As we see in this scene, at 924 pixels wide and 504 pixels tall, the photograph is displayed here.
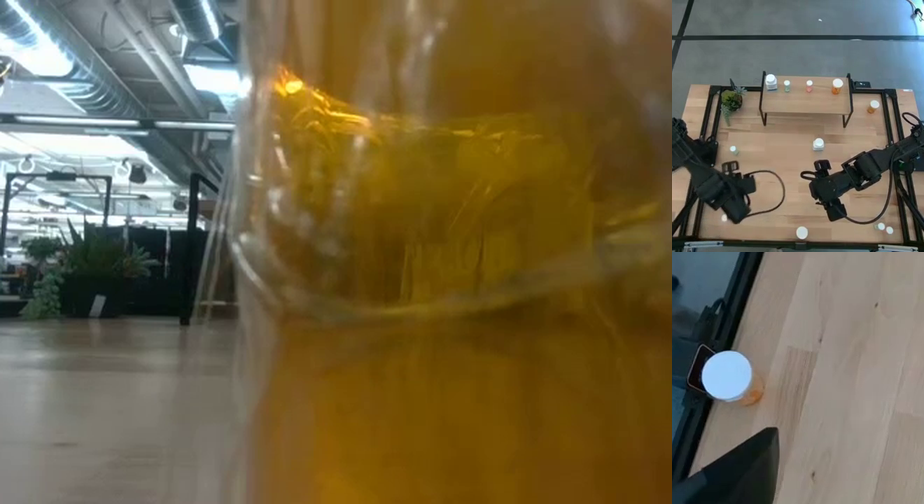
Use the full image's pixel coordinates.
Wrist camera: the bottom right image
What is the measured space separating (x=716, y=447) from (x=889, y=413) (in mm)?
190

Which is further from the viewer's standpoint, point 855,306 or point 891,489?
point 855,306

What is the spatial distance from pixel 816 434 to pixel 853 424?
0.132 feet

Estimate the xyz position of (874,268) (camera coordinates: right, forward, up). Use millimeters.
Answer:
(91, 381, 130)

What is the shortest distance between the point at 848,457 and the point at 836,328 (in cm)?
14.4

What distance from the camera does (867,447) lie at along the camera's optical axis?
33.5 centimetres

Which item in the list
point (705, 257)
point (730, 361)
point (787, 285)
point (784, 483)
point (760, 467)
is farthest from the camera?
point (705, 257)

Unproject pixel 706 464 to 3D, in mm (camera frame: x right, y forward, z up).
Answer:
(-97, 359, -93)

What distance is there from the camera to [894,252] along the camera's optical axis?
382 millimetres

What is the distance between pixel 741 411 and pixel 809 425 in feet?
0.255

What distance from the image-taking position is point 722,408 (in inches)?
14.56

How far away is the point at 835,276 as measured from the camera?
38.6 centimetres

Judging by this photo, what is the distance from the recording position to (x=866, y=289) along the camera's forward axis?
0.376 metres

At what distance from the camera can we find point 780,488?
340 mm

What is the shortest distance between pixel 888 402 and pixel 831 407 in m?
0.061

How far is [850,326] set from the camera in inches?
14.51

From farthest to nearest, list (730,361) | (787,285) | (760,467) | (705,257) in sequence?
(705,257), (787,285), (730,361), (760,467)

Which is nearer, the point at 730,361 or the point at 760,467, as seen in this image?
the point at 760,467

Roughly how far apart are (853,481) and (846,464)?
0.060 ft

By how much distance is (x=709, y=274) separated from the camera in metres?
1.232

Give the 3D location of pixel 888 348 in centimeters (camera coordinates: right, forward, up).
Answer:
(10.1, 35.6, 3.3)

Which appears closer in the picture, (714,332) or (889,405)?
(889,405)

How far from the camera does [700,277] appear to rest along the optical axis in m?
1.236
